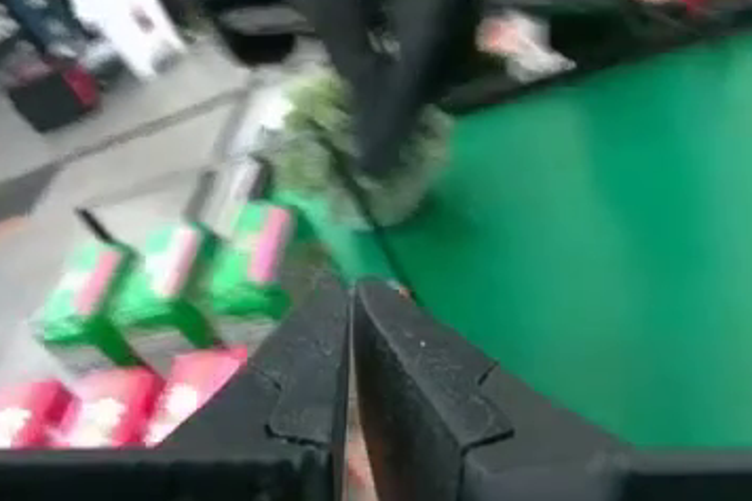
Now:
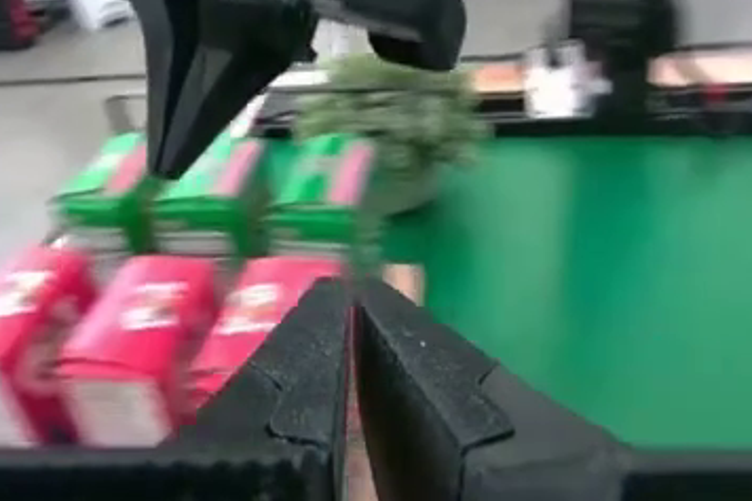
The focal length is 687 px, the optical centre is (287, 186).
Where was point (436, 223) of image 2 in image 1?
[438, 220]
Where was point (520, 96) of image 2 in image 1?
[508, 56]
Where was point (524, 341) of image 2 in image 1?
[533, 330]
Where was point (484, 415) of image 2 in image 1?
on the gripper
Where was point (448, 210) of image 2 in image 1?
[448, 203]
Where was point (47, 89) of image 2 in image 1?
[121, 147]
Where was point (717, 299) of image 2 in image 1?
[728, 233]
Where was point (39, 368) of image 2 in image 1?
out of view
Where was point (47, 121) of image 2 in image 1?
[128, 177]
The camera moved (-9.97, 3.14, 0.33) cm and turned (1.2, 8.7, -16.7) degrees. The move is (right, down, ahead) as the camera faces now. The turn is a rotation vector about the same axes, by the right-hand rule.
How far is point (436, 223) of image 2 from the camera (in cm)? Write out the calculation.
Same point in image 1: (438, 220)
Lens distortion: small
With the camera's turn undone = (438, 220) rotated by (-1.2, -8.7, 16.7) degrees = (315, 260)
Disparity in x = 315 - 436 = -121 px
Pixels from centre = 315 - 287 = 28 px
Depth = (focal length × move right - pixels from centre × move ahead) / disparity = (687 × (-9.97) - 28 × 0.33) / (-121) = (-6849.39 - 9.24) / (-121) = -6858.63 / (-121) = 56.7 cm
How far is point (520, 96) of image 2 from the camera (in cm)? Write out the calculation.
Same point in image 1: (508, 56)
Lens distortion: small
With the camera's turn undone = (508, 56) rotated by (-1.2, -8.7, 16.7) degrees = (423, 127)
Disparity in x = 423 - 520 = -97 px
Pixels from centre = 423 - 287 = 136 px
Depth = (focal length × move right - pixels from centre × move ahead) / disparity = (687 × (-9.97) - 136 × 0.33) / (-97) = (-6849.39 - 44.88) / (-97) = -6894.27 / (-97) = 71.1 cm
